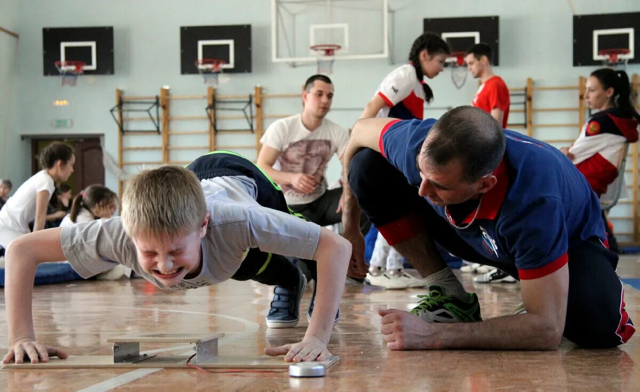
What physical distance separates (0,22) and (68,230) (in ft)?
35.4

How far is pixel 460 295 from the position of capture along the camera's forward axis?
248cm

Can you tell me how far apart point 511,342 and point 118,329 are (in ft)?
4.86

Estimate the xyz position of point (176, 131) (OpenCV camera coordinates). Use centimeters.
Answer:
(-235, -106, 1144)

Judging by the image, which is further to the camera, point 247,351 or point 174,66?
point 174,66

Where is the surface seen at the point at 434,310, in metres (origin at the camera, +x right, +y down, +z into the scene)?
(0.40, 0.40, 2.43)

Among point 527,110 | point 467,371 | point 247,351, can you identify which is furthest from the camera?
point 527,110

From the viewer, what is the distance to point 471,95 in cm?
1093

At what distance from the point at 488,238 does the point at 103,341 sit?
1337 mm

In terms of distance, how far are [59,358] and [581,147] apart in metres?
3.99

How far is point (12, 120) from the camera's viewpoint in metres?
11.6

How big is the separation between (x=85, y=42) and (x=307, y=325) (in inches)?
390

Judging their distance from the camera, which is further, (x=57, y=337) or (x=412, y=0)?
(x=412, y=0)

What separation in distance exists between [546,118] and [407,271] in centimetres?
613

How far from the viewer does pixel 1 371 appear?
1842 mm

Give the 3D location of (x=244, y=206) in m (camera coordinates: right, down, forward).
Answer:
(-0.22, 0.03, 2.05)

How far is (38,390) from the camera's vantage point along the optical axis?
162 cm

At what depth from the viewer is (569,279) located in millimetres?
2105

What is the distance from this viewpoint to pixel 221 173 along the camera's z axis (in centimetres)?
263

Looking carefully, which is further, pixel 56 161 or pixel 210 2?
pixel 210 2

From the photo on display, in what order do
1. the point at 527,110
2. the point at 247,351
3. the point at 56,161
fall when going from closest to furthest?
the point at 247,351
the point at 56,161
the point at 527,110

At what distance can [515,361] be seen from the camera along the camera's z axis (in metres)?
1.92

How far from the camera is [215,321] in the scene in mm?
2959
